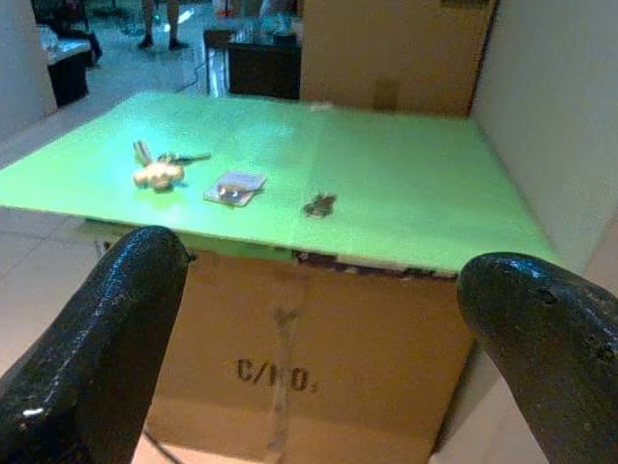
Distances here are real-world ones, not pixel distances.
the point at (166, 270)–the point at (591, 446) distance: 0.075 meters.
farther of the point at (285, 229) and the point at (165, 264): The point at (285, 229).
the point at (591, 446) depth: 0.069 meters.
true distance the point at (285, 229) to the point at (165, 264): 0.372 meters.
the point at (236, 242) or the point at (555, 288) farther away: The point at (236, 242).
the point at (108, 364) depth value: 0.063 meters.
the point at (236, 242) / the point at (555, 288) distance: 0.382 meters.
